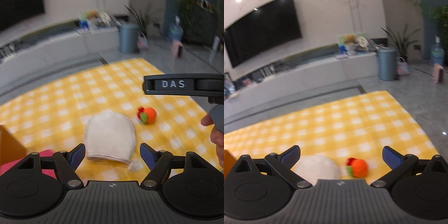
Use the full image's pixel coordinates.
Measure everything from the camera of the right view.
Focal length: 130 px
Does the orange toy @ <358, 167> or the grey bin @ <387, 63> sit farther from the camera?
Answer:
grey bin
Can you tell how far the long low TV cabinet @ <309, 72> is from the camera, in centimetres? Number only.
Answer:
154.4
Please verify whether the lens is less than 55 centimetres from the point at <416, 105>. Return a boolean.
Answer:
False
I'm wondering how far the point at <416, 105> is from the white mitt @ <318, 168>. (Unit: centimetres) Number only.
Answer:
109.1
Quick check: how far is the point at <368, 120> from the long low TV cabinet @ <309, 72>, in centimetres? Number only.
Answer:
133.2
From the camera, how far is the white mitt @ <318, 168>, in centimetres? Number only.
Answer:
29.7
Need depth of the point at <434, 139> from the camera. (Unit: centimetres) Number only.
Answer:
70.1
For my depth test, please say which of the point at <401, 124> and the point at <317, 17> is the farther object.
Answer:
point at <317, 17>
